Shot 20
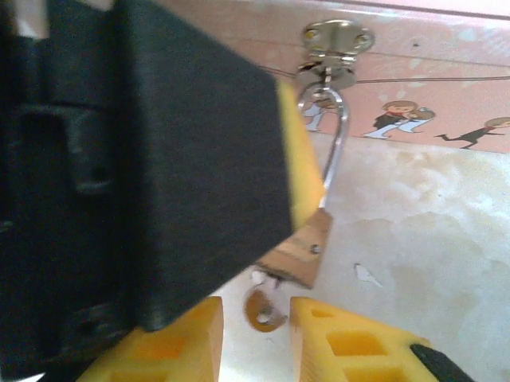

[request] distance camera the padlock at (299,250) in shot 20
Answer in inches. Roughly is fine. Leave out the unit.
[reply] 4
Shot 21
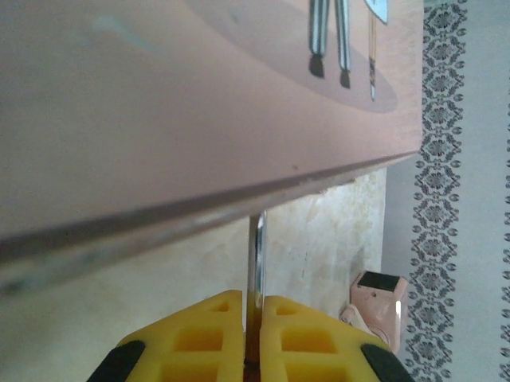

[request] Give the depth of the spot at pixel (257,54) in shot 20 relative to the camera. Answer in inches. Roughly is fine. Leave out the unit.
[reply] 5
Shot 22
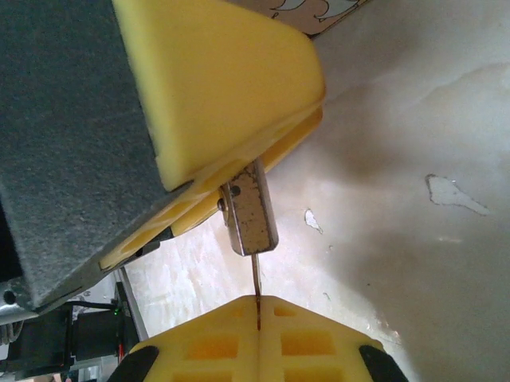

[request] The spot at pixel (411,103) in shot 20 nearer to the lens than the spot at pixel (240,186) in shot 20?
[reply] no
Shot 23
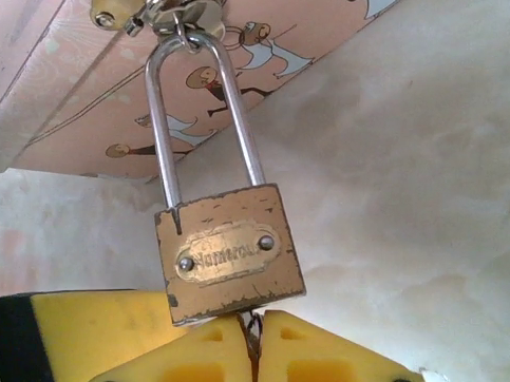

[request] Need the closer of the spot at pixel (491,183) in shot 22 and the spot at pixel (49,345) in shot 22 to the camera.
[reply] spot at pixel (491,183) in shot 22
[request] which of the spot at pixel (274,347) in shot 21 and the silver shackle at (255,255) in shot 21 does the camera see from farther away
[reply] silver shackle at (255,255) in shot 21
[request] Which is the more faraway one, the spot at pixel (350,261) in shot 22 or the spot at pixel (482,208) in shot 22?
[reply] spot at pixel (350,261) in shot 22
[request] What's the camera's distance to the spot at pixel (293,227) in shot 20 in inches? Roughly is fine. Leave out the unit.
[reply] 3
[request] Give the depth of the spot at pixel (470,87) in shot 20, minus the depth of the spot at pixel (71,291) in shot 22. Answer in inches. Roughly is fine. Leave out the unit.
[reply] 2
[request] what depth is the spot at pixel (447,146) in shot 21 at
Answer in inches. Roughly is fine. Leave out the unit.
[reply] 22
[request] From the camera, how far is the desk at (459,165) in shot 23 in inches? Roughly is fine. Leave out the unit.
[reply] 5
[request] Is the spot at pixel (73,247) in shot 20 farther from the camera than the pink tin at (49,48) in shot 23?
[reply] no
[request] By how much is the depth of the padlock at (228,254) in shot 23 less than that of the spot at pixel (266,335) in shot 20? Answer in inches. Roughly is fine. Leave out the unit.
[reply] 2
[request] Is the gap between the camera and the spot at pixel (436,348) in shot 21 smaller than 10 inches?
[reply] no
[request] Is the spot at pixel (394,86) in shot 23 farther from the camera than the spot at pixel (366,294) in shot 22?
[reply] yes
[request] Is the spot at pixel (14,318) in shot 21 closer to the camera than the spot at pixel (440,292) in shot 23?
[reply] yes
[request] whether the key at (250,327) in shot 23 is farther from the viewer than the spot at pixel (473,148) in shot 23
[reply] no
